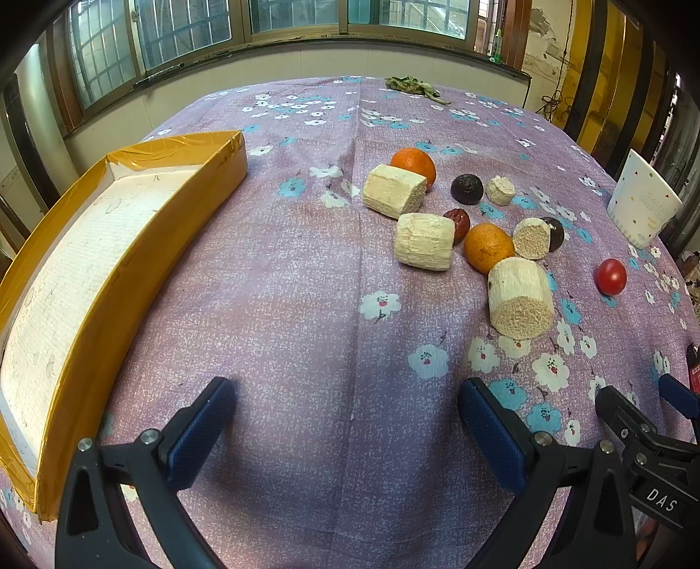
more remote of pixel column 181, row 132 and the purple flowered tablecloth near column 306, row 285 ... pixel column 181, row 132
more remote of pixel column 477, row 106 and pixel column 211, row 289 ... pixel column 477, row 106
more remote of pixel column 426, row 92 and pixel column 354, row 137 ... pixel column 426, row 92
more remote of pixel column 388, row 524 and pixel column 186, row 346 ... pixel column 186, row 346
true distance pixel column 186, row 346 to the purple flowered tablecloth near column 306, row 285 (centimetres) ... 7
